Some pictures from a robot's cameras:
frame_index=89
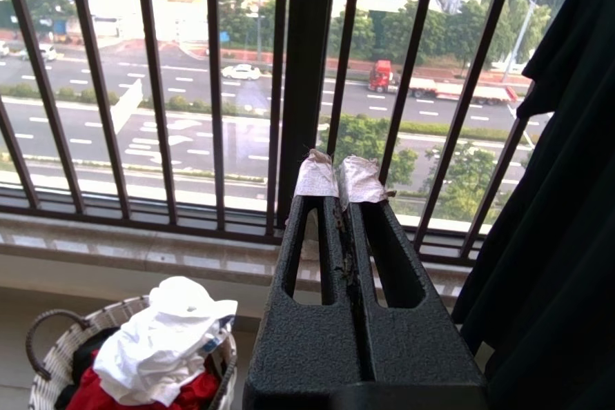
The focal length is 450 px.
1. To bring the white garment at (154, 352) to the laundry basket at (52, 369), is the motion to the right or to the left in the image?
Left
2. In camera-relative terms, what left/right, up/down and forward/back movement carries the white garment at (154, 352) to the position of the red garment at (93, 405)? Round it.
5 in to the left / 4 in down / 2 in forward
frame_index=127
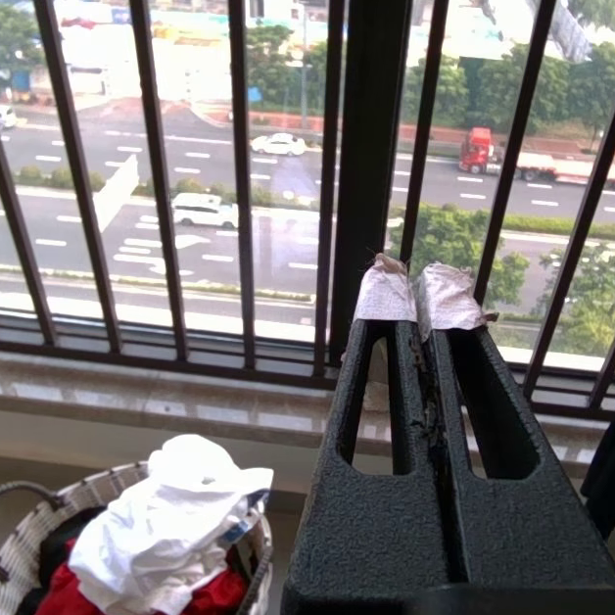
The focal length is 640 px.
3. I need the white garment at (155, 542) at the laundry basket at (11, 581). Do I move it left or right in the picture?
Left
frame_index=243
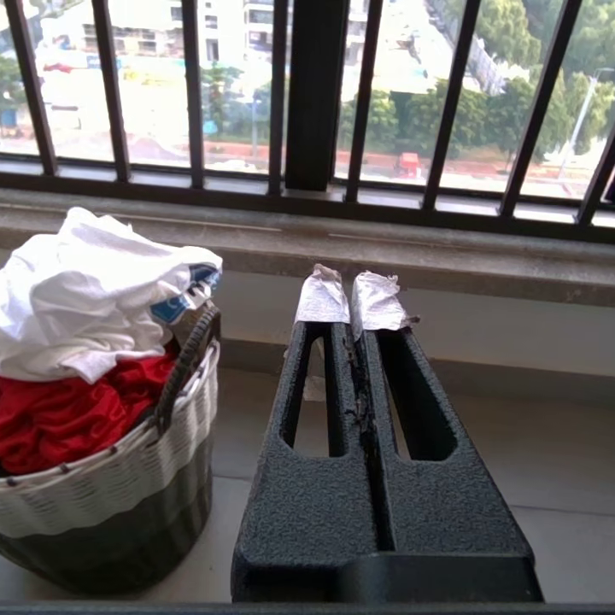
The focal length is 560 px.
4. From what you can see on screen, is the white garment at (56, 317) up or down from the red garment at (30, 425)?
Up
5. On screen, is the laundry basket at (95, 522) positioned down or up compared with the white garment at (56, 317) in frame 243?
Down
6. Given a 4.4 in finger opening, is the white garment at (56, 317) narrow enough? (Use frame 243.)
No
